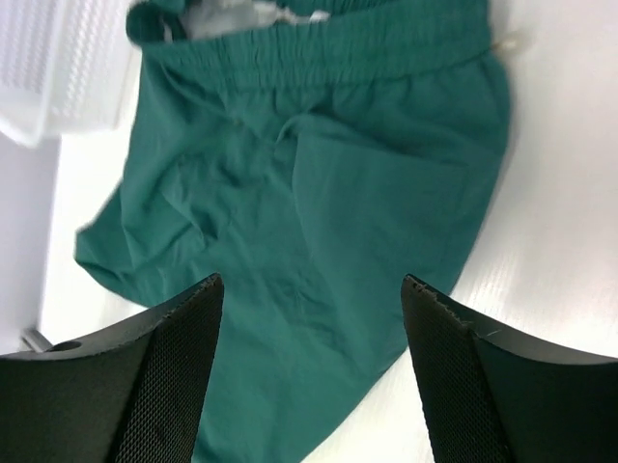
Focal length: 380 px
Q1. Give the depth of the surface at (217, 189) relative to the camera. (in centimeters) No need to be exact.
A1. 37 cm.

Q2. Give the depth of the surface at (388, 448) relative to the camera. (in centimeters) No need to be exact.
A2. 31 cm.

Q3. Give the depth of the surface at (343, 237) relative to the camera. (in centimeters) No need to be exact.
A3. 27 cm.

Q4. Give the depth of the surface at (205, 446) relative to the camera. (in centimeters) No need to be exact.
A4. 40 cm.

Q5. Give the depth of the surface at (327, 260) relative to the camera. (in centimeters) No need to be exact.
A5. 28 cm.

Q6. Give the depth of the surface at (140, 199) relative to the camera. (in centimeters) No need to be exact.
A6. 43 cm.

